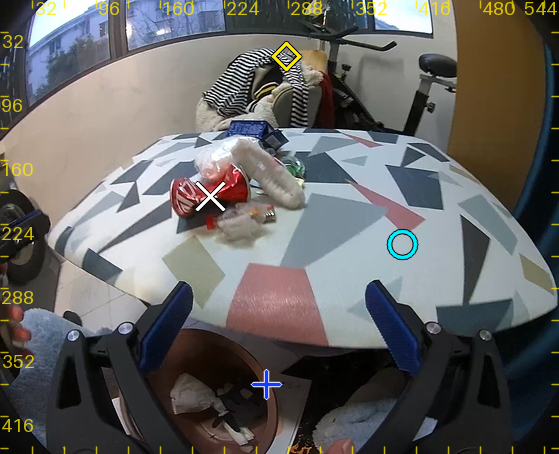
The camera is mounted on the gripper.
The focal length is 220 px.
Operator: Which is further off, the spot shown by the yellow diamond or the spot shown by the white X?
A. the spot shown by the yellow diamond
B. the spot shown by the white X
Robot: A
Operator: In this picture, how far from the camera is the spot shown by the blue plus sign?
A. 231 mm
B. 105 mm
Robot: A
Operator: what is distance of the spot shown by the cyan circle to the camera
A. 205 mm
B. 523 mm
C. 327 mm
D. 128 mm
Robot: A
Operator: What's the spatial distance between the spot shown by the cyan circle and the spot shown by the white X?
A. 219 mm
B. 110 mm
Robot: A
